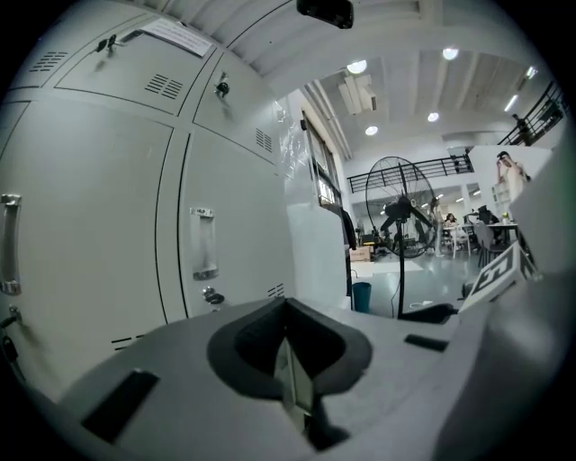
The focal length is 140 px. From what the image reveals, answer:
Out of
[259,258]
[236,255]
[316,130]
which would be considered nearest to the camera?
[236,255]

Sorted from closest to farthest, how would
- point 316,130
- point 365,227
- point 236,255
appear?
point 236,255 < point 316,130 < point 365,227

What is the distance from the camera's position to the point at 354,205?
17.916 ft

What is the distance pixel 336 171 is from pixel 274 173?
589.3 centimetres

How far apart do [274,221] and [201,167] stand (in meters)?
0.211

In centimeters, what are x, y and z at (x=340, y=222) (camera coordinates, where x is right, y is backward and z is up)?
(33.0, -78.4, 4.5)

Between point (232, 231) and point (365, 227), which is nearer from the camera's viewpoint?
point (232, 231)

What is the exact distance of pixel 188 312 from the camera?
6.05 inches

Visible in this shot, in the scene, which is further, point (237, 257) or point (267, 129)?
point (267, 129)

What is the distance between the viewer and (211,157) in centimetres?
21.8

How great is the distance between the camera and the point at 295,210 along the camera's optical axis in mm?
423

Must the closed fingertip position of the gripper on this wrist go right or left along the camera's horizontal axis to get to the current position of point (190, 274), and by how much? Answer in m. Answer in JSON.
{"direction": "left", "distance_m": 0.141}

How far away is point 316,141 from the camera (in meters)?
3.913

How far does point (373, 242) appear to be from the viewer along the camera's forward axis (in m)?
4.231

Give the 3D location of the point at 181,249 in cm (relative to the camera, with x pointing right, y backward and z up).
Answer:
(-14.9, -16.4, -2.8)

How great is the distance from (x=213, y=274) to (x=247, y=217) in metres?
0.131

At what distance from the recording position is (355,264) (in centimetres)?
357.7

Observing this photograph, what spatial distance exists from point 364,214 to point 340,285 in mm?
5595

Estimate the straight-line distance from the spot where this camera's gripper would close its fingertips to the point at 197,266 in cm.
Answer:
14.9

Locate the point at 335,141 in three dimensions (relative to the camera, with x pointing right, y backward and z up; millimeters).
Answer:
(1971, -4685, 3543)

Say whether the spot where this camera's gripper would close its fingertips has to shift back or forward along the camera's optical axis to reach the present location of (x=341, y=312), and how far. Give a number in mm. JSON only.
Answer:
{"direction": "back", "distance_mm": 35}

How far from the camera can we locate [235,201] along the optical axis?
0.829 ft

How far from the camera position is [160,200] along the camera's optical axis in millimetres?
148

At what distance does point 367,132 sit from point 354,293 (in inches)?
233.68

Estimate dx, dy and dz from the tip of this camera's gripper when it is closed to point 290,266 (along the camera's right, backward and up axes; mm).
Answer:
(5, -278, -52)

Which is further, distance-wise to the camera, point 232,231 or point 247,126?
point 247,126

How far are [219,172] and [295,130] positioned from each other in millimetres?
783
